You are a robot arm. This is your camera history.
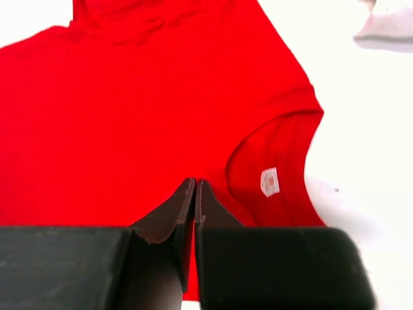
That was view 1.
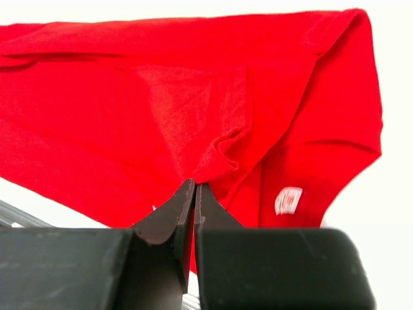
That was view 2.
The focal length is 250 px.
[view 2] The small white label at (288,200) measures 0.02 metres across.
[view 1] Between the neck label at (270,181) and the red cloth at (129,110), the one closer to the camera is the neck label.
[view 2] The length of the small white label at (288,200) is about 0.03 metres.
